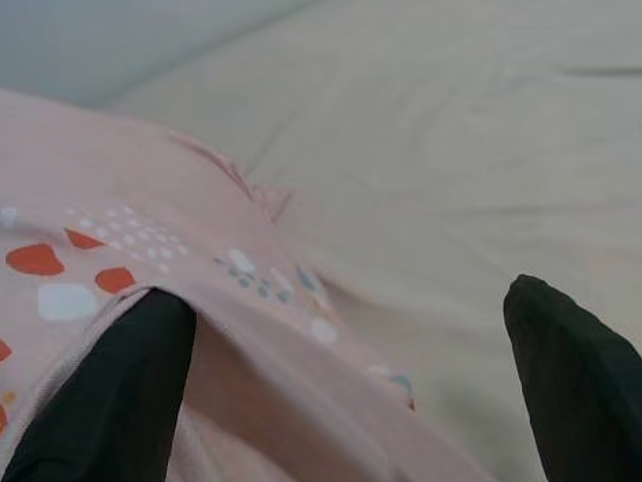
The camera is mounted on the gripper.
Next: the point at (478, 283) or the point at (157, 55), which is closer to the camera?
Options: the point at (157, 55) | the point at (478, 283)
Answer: the point at (478, 283)
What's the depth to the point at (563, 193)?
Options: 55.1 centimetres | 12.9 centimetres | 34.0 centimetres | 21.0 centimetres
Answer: 55.1 centimetres
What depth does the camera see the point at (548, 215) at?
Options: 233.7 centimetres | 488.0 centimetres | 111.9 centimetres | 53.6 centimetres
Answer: 53.6 centimetres
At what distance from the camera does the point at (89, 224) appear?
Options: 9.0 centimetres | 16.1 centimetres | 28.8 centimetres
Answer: 28.8 centimetres
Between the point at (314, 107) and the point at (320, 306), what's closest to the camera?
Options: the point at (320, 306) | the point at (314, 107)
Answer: the point at (320, 306)
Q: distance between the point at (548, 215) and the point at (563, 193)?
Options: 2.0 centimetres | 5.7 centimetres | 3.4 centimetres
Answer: 3.4 centimetres
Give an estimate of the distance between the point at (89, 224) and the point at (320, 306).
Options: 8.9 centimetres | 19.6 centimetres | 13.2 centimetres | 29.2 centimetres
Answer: 19.6 centimetres
